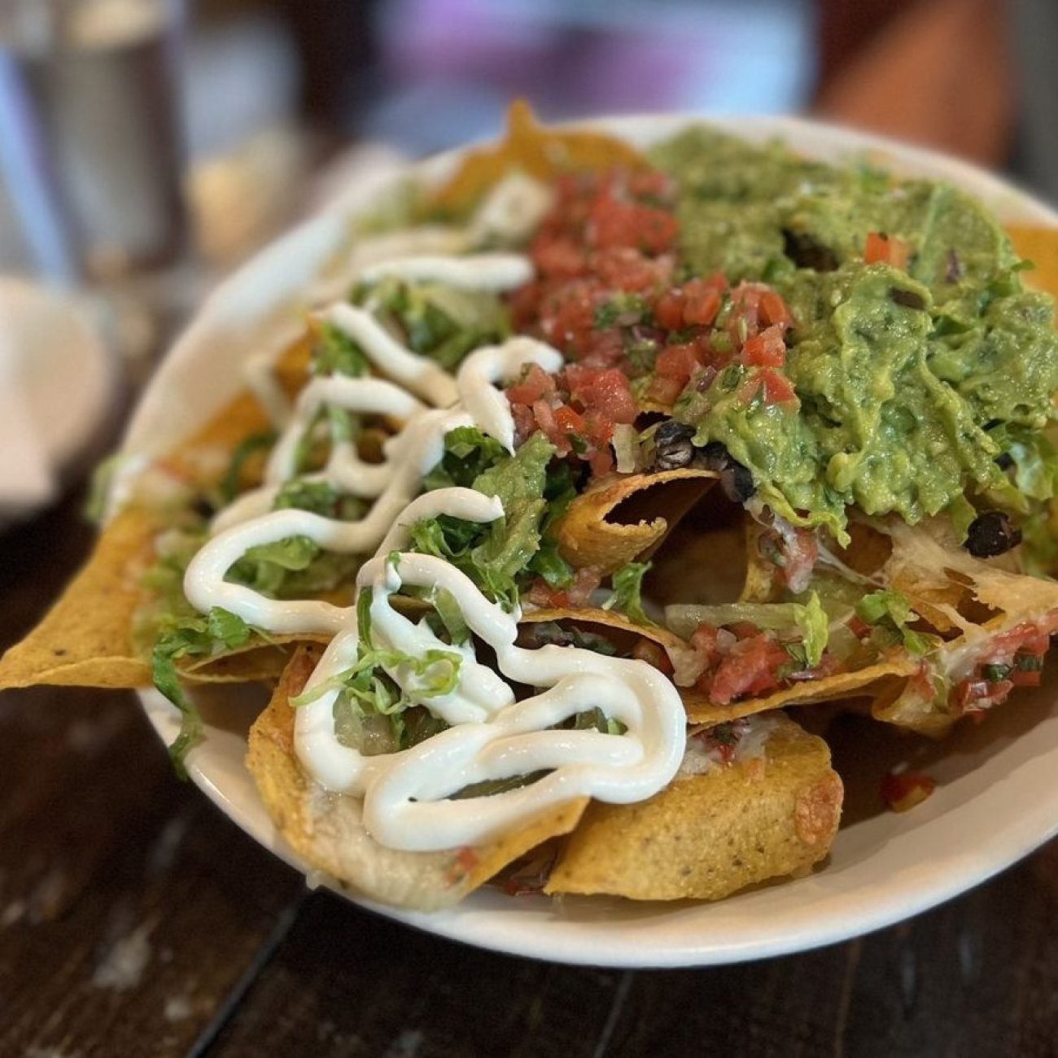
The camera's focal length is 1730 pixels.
Question: Depth estimate for the green lettuce shred seen at 193,644, please. Measure in cm.
Answer: ~43.9 cm.

Question: Give me the range from the camera to the tortilla chip seen at 348,834. Measure in cm.
Answer: ~39.1 cm.

Question: Distance of point 732,824 from the lens (cm)?
Answer: ~39.9 cm.

Question: I need the depth offset of point 373,294 relative to point 1018,675, please. Measure in cm.
Answer: ~10.5 cm.

Question: I want to know how far the tortilla chip seen at 348,834 is from the green lettuce shred seen at 193,644. Measure in cm.
Answer: ~7.6 cm.

Question: Depth of point 920,461 from the viewer (cm)?
Answer: ~42.9 cm.

